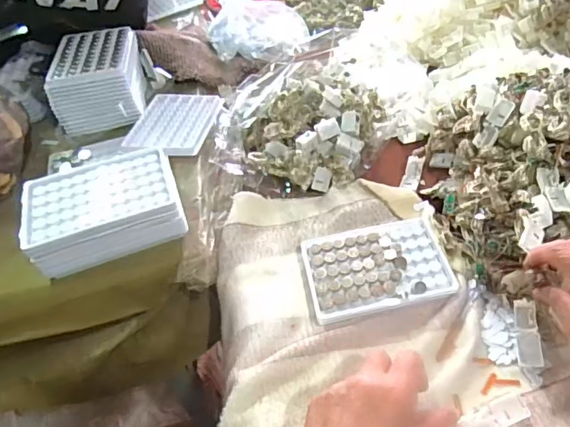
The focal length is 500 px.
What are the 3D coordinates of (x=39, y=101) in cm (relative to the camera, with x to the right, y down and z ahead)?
(-31.0, -14.4, 67.8)

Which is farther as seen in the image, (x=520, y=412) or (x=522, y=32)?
(x=522, y=32)

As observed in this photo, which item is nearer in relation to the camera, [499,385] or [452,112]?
[499,385]

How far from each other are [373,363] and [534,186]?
0.234 metres

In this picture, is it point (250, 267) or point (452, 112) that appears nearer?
point (250, 267)

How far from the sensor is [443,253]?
18.03 inches

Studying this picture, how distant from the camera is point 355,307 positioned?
1.424 ft

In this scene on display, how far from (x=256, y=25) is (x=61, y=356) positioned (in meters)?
0.567

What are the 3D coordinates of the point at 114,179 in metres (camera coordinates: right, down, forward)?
(-0.163, -0.033, 0.505)

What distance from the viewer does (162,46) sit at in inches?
27.93

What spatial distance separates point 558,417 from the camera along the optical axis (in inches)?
13.72

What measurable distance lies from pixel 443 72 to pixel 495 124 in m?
0.222

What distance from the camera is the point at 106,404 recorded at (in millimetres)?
1050

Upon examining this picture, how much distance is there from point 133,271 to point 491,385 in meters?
0.339

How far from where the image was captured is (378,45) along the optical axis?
0.758 meters

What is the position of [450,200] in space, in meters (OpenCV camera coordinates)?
(0.165, -0.013, 0.476)

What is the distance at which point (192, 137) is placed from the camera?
602mm

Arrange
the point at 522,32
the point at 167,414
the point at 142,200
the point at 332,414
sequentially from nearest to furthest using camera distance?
the point at 332,414 < the point at 142,200 < the point at 522,32 < the point at 167,414

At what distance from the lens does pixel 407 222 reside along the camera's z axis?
0.498 meters

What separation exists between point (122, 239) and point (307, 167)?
0.678ft

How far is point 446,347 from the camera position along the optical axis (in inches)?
15.90

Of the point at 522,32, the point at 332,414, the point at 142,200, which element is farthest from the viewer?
the point at 522,32

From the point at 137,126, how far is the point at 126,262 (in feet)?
0.676
